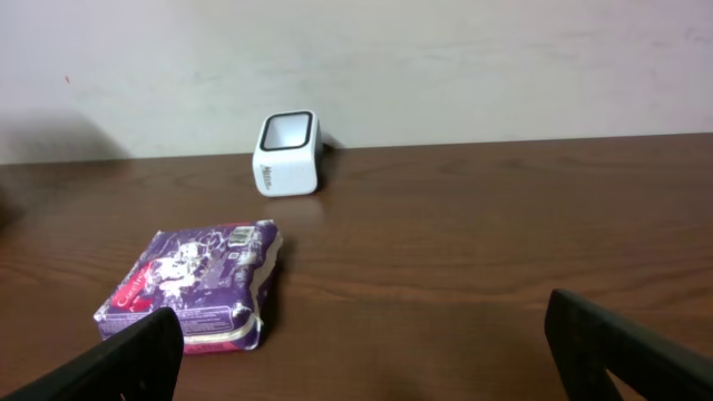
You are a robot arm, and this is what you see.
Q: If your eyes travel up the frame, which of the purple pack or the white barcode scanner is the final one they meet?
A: the white barcode scanner
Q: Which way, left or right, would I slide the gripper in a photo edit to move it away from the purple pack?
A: right
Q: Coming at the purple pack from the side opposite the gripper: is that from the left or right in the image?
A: left
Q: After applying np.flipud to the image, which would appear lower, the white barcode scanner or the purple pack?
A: the white barcode scanner
